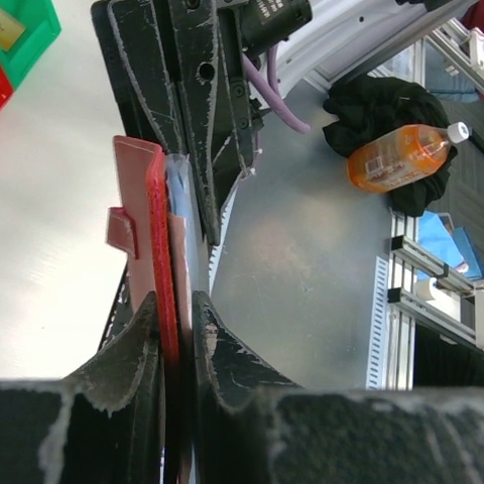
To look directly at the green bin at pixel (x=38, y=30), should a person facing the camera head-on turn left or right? right
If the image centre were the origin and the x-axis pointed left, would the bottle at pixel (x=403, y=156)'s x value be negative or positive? negative
